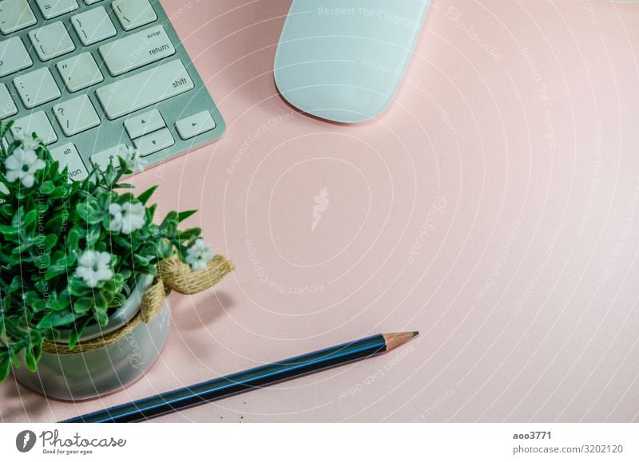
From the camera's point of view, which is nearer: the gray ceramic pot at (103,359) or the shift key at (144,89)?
That would be the gray ceramic pot.
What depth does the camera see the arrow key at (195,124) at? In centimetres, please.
That's 43.0 centimetres.
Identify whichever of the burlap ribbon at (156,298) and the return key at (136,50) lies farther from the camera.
The return key is the farther one.
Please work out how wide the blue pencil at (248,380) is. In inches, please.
Around 0.3 inches, I'd say.
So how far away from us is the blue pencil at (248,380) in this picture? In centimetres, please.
Roughly 39.6 centimetres from the viewpoint.
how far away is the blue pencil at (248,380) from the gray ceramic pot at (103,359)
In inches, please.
I get 2.2 inches.
